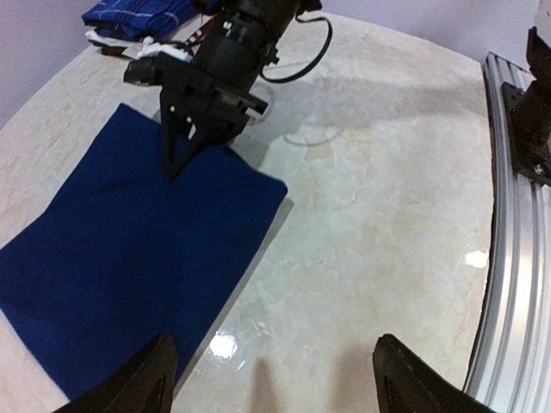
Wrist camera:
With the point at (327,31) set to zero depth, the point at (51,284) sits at -208 mm.
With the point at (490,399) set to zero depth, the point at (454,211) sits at 90 mm.
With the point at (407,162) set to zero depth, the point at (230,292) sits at -58 mm.
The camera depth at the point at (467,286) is 205 mm.
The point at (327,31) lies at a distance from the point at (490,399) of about 513 mm.
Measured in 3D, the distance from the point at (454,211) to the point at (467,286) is 73 mm.
